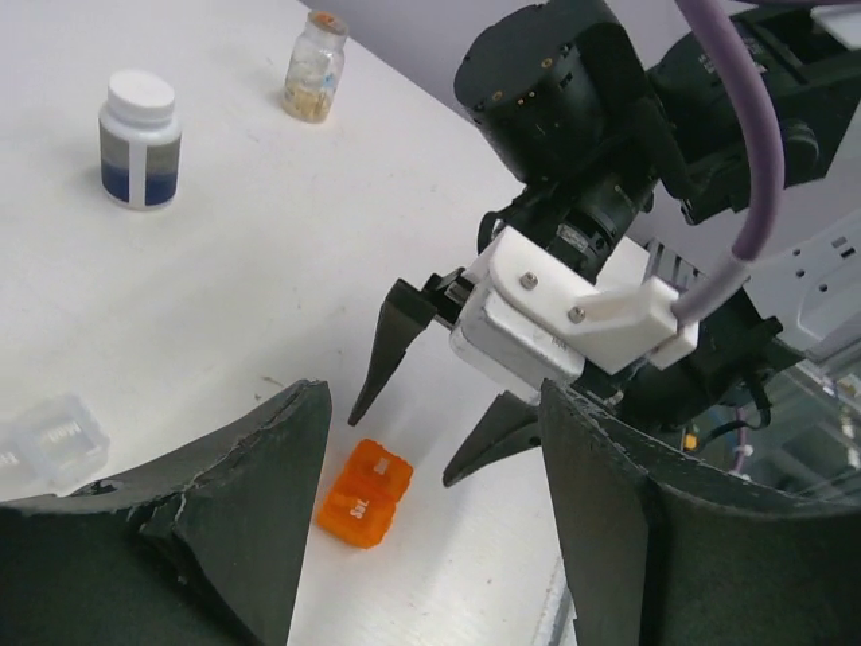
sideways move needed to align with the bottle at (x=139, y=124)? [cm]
left by 19.5 centimeters

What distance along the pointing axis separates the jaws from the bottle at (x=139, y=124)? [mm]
roughly 237 millimeters

